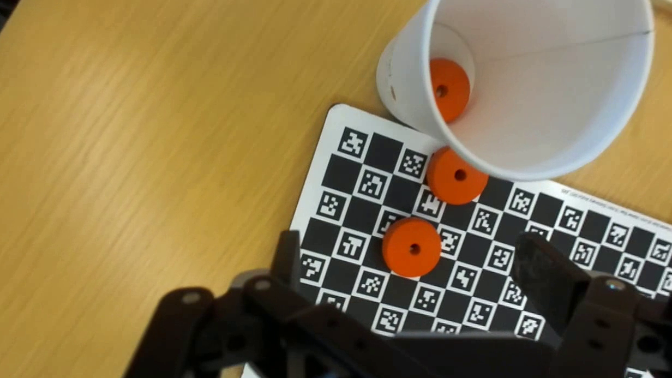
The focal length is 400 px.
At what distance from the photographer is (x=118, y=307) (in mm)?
242

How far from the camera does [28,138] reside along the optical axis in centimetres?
21.5

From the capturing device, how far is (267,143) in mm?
237

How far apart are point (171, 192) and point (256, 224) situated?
53 millimetres

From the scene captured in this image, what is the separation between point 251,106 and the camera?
23.1cm

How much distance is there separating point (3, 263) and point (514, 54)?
11.88 inches

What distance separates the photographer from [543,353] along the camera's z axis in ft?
0.298

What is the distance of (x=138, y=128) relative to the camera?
223mm

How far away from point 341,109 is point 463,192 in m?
0.089

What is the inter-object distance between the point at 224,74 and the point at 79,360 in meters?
0.195

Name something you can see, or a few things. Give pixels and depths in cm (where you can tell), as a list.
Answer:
- white cup (533, 100): 19.1 cm
- orange ring (412, 247)

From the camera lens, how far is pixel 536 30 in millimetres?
184

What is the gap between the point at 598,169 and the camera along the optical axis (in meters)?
0.277

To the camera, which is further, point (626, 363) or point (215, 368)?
point (215, 368)

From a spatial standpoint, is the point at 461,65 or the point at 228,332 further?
the point at 461,65

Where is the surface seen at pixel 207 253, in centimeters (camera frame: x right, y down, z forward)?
(-7.9, 4.0, 24.4)

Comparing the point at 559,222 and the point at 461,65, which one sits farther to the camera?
the point at 559,222

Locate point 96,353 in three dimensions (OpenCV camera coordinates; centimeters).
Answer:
(-14.7, 10.1, 24.5)
